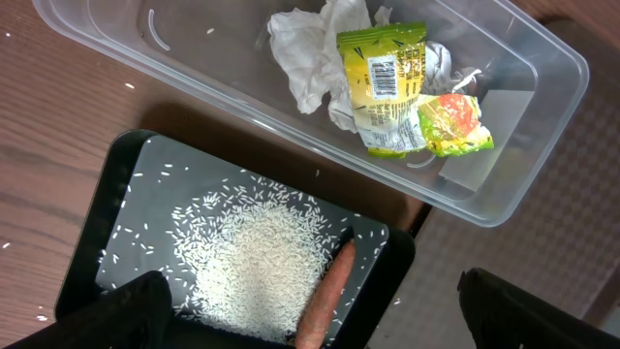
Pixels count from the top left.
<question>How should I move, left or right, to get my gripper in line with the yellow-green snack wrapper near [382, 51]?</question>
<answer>right</answer>
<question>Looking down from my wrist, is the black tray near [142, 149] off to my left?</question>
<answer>Yes</answer>
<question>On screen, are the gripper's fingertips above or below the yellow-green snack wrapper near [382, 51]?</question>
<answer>Below</answer>
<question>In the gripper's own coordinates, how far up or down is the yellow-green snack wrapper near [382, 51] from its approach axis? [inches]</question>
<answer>2.1 up</answer>
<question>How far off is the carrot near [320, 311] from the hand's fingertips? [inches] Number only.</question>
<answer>9.4</answer>
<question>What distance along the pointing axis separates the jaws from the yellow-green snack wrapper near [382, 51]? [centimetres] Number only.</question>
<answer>14.7</answer>
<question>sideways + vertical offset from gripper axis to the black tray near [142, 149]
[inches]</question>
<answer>5.6 left / 1.0 down</answer>
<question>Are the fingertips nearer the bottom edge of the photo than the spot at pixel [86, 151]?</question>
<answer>Yes</answer>
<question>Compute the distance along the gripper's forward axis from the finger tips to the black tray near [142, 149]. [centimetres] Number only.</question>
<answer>17.7</answer>
